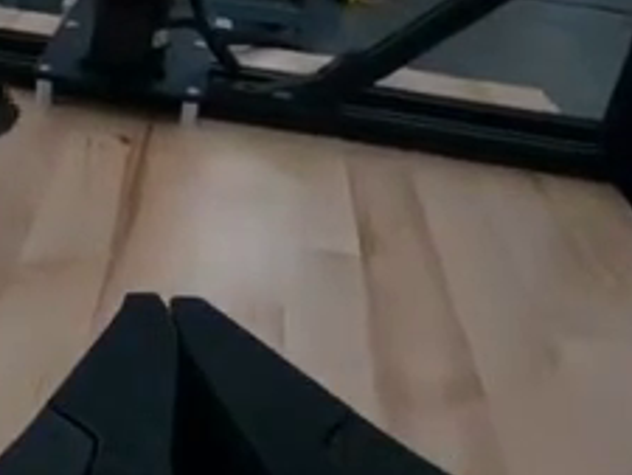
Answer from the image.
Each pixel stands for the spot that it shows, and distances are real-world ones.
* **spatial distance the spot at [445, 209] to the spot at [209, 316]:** 21 inches
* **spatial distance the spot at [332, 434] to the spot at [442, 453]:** 14 inches
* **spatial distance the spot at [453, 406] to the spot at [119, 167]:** 10 inches
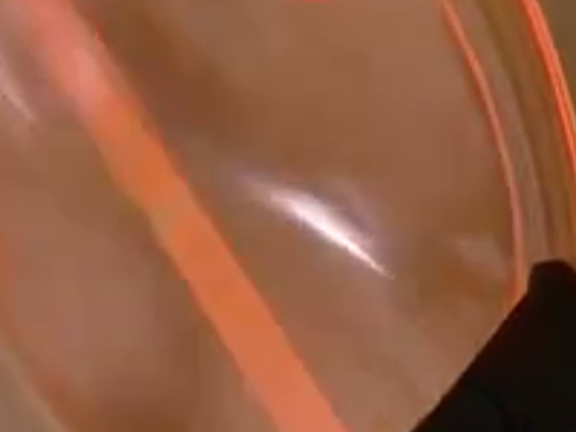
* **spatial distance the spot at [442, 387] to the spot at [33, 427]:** 3 inches
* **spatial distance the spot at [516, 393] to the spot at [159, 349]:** 4 inches
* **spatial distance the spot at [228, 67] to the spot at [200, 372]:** 2 inches
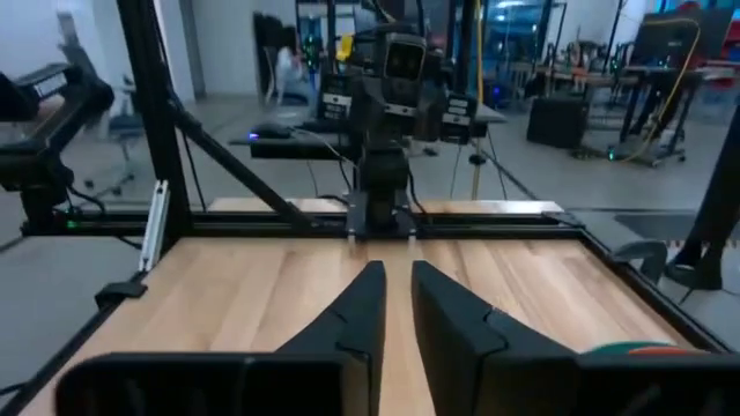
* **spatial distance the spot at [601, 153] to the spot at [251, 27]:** 183 inches
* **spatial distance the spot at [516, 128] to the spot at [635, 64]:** 61 inches
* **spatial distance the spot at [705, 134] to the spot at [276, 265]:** 253 inches
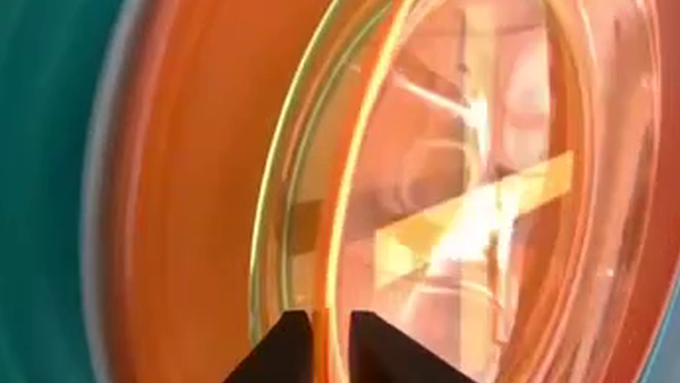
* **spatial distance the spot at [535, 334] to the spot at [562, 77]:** 3 inches
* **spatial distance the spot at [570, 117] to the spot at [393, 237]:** 3 inches
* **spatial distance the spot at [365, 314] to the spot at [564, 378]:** 5 inches
